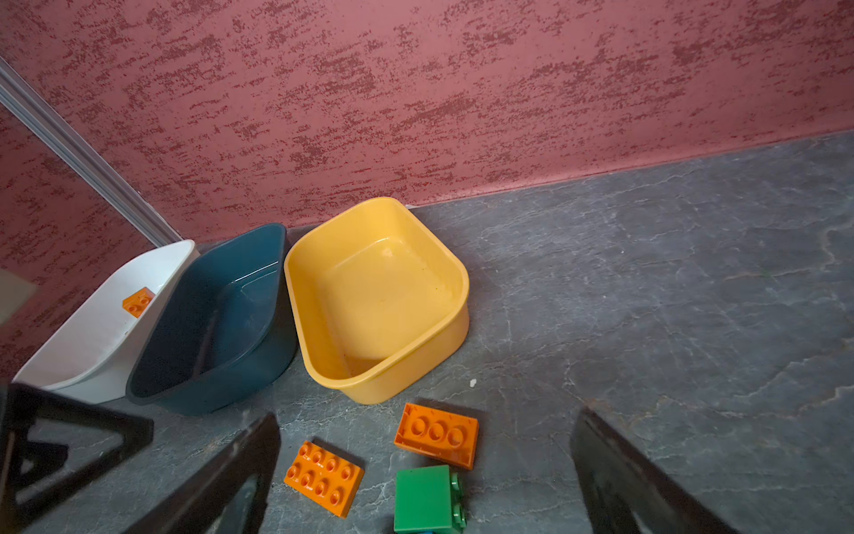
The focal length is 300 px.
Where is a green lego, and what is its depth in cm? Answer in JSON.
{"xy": [428, 507], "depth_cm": 19.5}
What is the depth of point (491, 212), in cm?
43.2
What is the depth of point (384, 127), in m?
0.448
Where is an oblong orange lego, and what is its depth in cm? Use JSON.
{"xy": [434, 432], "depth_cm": 24.5}
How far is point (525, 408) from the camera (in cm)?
24.6
